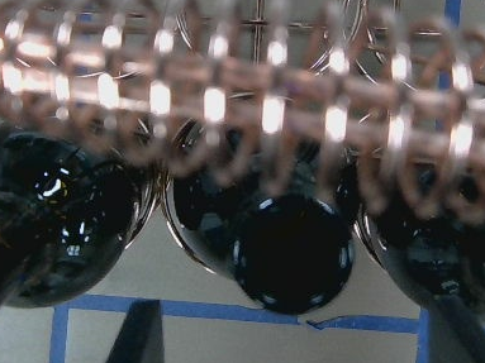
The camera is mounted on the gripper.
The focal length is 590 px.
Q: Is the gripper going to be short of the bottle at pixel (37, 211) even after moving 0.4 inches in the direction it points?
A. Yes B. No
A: A
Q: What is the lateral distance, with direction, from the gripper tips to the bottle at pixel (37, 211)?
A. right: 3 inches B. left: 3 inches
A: B
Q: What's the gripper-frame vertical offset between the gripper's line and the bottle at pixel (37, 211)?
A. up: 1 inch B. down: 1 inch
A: A
